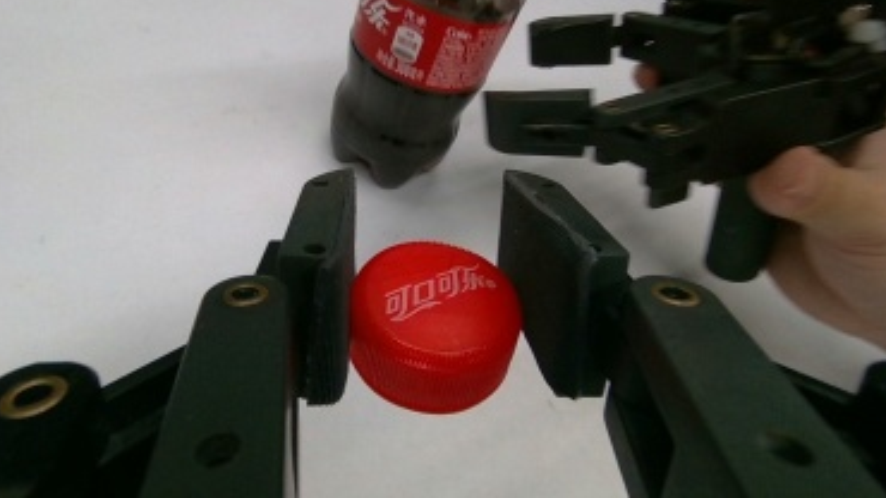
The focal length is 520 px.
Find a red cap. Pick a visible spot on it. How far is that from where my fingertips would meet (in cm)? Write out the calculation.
Where the fingertips would meet: at (437, 245), depth ≈ 11.4 cm
Red cap: at (434, 324), depth ≈ 8.9 cm
Ahead = object depth - fingertip depth = 8.9 - 11.4 = -2.5 cm
Right of the fingertips ≈ -0.2 cm
Down from the fingertips ≈ 1.2 cm
Total distance = √(ahead² + right² + down²) = √((-2.5)² + (-0.2)² + 1.2²) = 2.8 cm
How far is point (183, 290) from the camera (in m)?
0.197
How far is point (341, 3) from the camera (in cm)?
34.2
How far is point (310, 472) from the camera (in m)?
0.173
